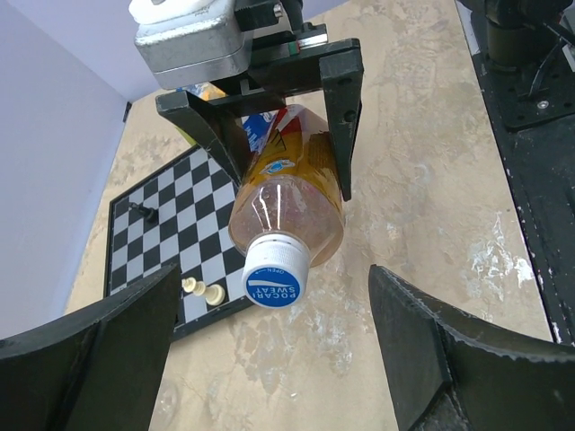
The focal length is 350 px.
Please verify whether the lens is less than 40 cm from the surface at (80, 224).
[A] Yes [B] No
B
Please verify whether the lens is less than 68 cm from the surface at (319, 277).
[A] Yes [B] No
A
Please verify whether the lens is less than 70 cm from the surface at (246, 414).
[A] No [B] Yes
B
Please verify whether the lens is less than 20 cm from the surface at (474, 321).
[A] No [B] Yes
B
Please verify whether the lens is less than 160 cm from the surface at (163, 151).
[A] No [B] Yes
B
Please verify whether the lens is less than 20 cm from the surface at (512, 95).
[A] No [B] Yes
A
